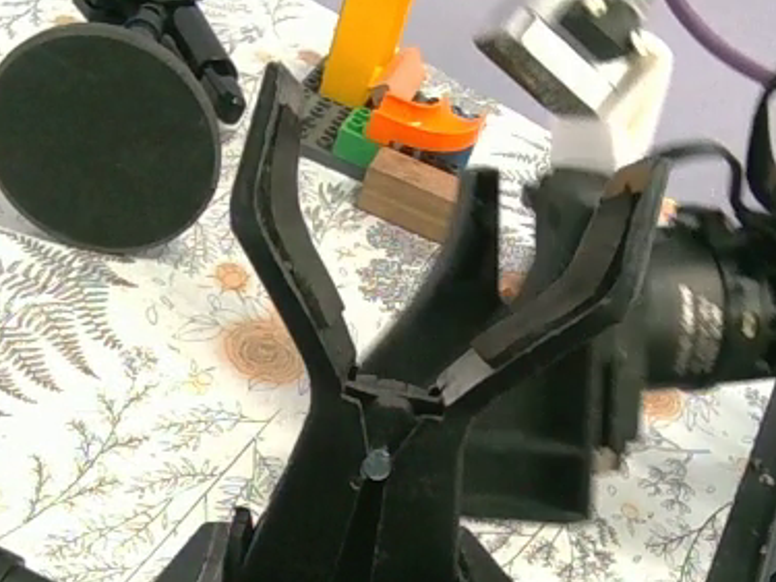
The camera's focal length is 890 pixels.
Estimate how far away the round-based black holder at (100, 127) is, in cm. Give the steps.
Actual size: about 10.8 cm
Edges: (100, 23), (100, 251)
Apparent size = 251 - 23 = 228 px
Depth = focal length * actual size / apparent size = 890 * 10.8 / 228 = 42.2 cm
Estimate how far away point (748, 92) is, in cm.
67.4
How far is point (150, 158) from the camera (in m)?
0.420
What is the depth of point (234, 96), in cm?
53.4
